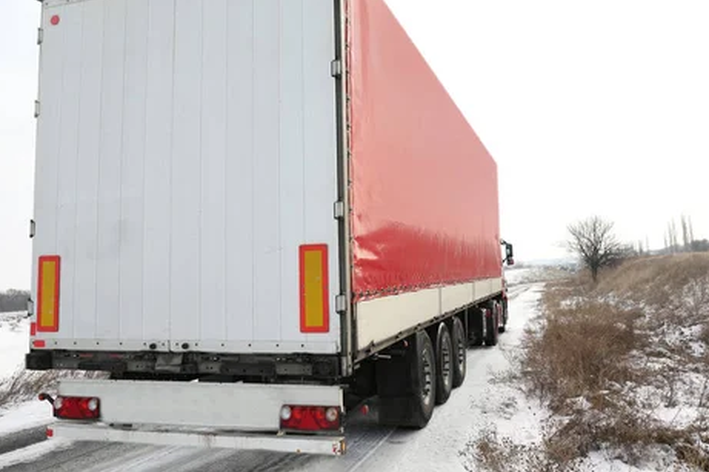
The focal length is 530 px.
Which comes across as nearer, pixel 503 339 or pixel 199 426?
pixel 199 426

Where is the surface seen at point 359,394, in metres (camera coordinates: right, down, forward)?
(0.06, 1.66, 5.62)

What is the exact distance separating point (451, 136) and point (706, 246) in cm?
8652

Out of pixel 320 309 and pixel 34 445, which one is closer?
pixel 320 309

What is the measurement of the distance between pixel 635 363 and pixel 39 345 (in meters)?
8.20

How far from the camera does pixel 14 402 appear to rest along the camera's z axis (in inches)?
321

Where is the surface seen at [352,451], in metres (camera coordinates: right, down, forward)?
(0.00, 2.15, 5.38)

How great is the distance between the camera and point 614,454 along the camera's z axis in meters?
4.75

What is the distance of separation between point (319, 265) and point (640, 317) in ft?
47.7

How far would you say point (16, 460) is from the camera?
5.39 meters

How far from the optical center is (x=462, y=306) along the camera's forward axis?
8.34m

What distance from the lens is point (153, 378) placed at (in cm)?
493

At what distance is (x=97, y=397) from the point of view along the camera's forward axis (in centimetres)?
439

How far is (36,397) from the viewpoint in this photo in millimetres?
8533

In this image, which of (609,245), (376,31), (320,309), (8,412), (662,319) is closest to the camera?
(320,309)

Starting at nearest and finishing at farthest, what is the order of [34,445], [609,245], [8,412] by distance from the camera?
[34,445], [8,412], [609,245]

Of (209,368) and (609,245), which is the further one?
(609,245)

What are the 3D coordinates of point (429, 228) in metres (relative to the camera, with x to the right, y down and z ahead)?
(0.95, -0.10, 6.56)

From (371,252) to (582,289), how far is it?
114 ft

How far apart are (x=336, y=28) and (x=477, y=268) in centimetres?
708

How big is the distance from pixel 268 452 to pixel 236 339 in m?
1.96

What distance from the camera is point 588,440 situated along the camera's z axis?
5.01 meters

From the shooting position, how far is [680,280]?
62.3ft
